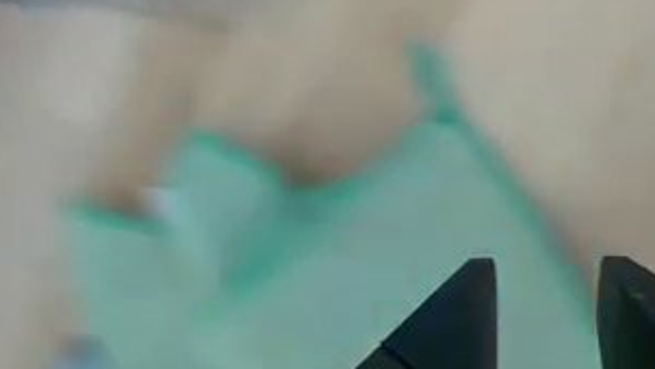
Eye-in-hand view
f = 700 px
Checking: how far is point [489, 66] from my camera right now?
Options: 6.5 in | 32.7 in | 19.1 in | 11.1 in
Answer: 11.1 in
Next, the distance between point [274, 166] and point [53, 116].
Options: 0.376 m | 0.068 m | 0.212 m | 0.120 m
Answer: 0.120 m
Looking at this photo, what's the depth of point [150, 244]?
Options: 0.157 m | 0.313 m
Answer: 0.313 m
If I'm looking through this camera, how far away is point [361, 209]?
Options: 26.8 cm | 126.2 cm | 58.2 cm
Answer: 26.8 cm
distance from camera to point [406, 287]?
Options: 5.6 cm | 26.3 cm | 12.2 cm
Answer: 26.3 cm
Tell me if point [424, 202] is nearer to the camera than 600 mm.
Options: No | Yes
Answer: Yes
